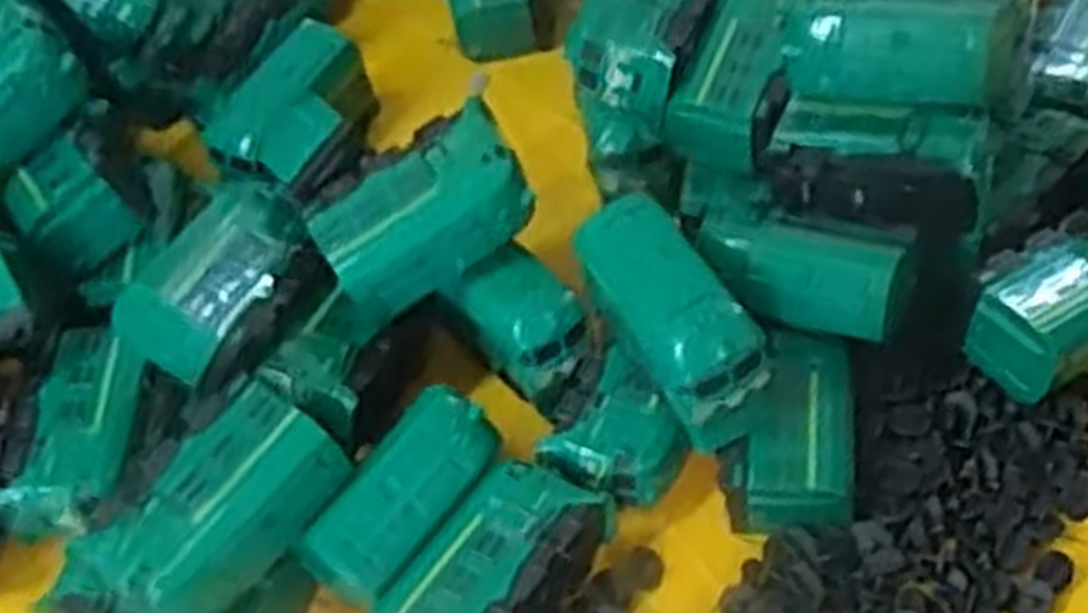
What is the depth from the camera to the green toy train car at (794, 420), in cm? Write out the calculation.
Edges: (773, 330), (773, 533)
True size across the view ≈ 8.4 cm
Size in pixels = 533 − 330 = 203 px
Focal length ≈ 1240 px
Distance = focal length × true size ÷ size in pixels = 1240 × 8.4 ÷ 203 = 51.3 cm
